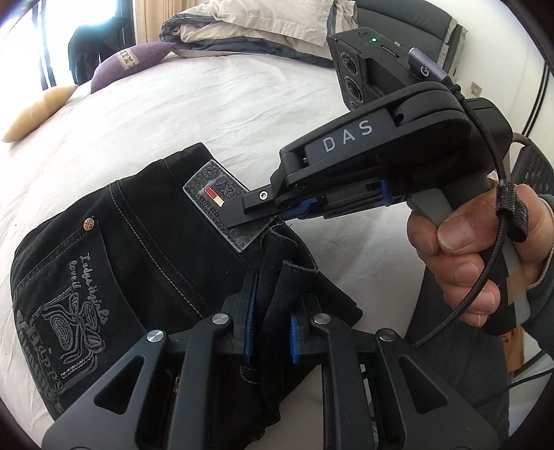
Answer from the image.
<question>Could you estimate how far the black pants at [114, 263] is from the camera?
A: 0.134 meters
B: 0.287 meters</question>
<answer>A</answer>
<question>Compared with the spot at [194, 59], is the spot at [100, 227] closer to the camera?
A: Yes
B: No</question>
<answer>A</answer>
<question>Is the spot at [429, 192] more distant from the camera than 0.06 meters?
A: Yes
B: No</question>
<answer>A</answer>
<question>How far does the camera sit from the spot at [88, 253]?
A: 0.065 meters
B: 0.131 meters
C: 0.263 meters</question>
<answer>B</answer>
